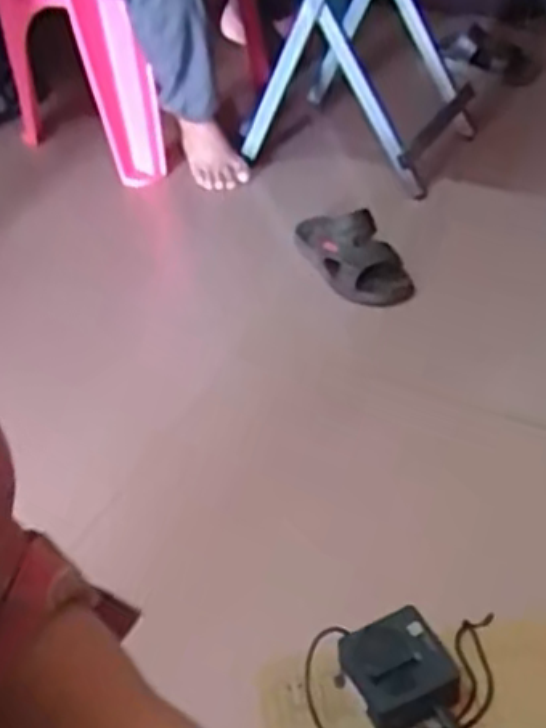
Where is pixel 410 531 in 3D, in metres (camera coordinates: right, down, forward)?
(0.279, 0.341, 1.832)

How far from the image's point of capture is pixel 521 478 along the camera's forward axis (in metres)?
1.720

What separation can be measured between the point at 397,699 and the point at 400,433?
3.728 ft

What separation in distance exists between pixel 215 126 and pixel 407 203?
0.366m

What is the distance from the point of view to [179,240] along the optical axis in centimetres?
183.0

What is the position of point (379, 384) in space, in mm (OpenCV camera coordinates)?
(204, 45, 1756)

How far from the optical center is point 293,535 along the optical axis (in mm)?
1910

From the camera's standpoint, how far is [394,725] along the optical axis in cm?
68.3

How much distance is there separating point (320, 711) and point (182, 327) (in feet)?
4.038

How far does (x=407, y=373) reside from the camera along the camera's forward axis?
67.95 inches

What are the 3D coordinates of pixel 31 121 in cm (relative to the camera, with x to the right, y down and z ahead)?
(-44.2, -43.5, 185.5)

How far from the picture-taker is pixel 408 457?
180.1 centimetres

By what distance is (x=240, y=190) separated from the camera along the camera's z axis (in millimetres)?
1751

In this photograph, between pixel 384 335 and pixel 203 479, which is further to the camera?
pixel 203 479

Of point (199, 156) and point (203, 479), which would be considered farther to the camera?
point (203, 479)

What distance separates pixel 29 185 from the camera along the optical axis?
1.900 m

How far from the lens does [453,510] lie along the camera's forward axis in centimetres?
178.5

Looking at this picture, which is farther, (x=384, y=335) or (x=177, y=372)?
(x=177, y=372)

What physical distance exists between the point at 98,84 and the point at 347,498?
2.893 ft

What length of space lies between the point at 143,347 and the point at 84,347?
0.127 metres

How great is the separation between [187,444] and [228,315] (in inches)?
11.57
